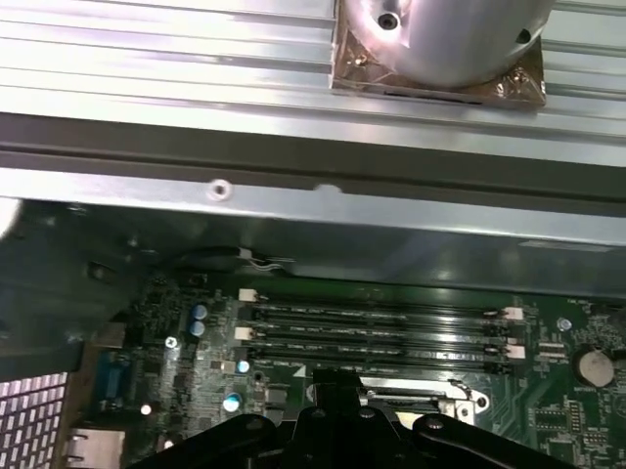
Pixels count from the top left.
The spot at (173,307) lies at roughly 0.225 meters from the camera.
The photo places the spot at (501,344) at a depth of 0.219 meters.
The spot at (367,125) lies at roughly 0.282 meters from the camera.
Comparing how far the spot at (196,59) and the spot at (535,261) are from the camera, the nearer is the spot at (535,261).
The estimated depth of the spot at (356,42) from the camera is 0.291 meters.
The spot at (71,48) has a depth from the camera of 0.270 meters.
The direct distance between the spot at (356,42) and the spot at (501,344) works out to 0.233 meters.
Going straight from the spot at (367,125) to the spot at (173,307) covers 0.182 meters.
